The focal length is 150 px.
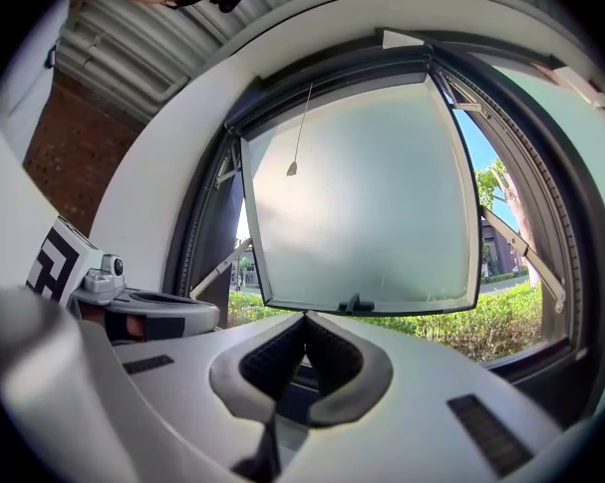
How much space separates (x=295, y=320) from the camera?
95mm

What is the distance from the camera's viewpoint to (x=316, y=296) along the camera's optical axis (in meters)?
0.553

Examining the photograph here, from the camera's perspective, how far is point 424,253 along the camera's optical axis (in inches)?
14.59

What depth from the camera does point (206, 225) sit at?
18.44 inches

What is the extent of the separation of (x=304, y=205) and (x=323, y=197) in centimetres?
7.7

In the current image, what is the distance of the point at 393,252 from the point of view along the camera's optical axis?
0.416 metres

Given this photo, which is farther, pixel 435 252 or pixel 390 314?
pixel 390 314

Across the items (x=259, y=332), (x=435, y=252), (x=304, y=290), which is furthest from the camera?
(x=304, y=290)

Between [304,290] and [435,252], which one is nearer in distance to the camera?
[435,252]

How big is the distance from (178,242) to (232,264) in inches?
8.68

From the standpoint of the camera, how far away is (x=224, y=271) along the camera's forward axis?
542mm

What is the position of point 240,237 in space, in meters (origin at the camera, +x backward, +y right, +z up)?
(-0.627, -0.268, 0.017)

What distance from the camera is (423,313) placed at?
364 millimetres

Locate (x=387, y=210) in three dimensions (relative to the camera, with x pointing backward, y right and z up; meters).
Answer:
(-0.411, 0.256, 0.093)

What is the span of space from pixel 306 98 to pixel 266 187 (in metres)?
0.386

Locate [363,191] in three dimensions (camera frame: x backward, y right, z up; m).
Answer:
(-0.438, 0.191, 0.157)

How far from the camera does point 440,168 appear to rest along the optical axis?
1.037 feet

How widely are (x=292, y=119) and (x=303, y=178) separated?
0.910ft

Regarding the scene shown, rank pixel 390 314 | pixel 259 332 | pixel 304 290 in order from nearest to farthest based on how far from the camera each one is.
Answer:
pixel 259 332
pixel 390 314
pixel 304 290

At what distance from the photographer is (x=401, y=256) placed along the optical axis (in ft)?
1.329

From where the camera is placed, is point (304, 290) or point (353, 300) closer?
point (353, 300)

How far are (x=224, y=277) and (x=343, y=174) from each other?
22.71 inches

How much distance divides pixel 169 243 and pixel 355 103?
0.797 meters
